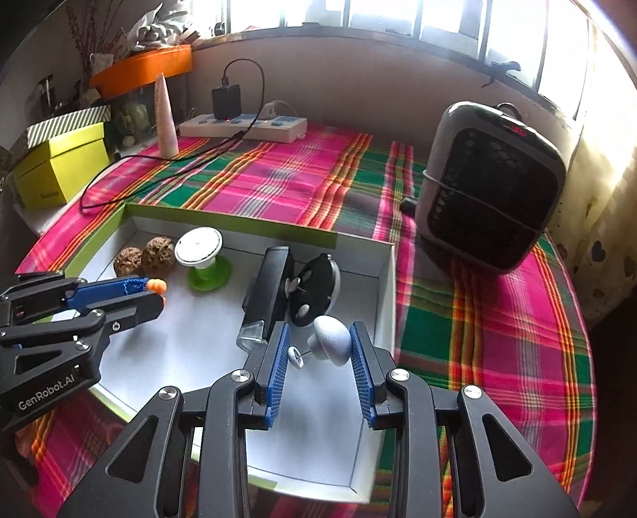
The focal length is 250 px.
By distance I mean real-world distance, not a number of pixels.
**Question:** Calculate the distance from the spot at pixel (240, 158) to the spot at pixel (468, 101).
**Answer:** about 43.5 centimeters

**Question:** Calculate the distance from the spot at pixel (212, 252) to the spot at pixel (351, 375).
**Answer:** about 11.2 centimeters

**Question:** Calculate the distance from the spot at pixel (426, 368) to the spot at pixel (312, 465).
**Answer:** about 8.9 centimeters

